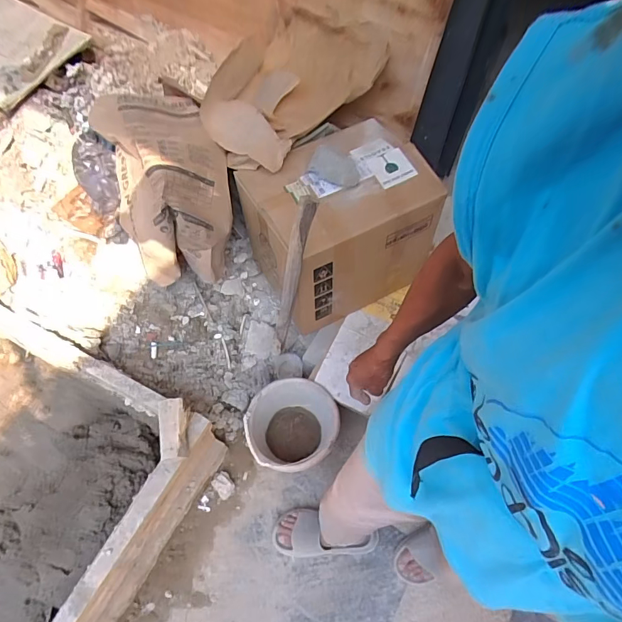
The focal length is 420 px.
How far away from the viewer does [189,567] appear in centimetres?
107.3

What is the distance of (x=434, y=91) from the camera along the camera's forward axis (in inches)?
51.32

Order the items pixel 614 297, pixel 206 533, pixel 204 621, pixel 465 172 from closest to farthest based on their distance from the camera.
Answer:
pixel 614 297
pixel 465 172
pixel 204 621
pixel 206 533

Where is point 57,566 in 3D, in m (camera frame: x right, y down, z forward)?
(-0.594, 0.599, 0.947)

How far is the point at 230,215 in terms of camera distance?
117.4 cm

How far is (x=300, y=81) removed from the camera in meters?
1.143

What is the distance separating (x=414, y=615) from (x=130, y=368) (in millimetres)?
997

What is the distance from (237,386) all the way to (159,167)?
663 millimetres

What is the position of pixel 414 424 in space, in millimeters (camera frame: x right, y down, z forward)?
(117, 130, 470)

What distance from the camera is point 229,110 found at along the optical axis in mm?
1099

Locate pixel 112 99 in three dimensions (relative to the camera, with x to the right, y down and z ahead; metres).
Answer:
(-0.511, -0.541, 1.107)

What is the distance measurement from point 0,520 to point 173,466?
1.585 ft

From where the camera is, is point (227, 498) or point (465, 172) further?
point (227, 498)

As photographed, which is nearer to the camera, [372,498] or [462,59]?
[372,498]

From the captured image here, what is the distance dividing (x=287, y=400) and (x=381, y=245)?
0.518m

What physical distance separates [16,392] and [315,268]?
1.043 m

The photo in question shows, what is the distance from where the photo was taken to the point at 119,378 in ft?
3.359

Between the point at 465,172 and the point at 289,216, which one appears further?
the point at 289,216

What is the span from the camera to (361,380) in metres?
0.698

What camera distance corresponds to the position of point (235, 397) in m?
1.291

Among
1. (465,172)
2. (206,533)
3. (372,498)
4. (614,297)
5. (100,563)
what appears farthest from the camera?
(206,533)

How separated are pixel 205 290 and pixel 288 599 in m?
0.900

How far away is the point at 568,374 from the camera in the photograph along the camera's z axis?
0.219m
